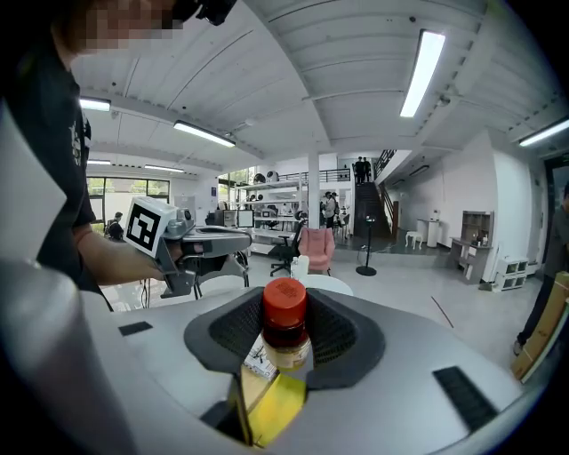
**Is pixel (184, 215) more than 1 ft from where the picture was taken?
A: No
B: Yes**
A: No

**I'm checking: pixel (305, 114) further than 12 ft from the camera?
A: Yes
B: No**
B: No

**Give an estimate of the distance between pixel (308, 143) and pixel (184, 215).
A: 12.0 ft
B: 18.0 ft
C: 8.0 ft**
A: 12.0 ft

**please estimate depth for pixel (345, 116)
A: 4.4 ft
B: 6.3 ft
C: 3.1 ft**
B: 6.3 ft

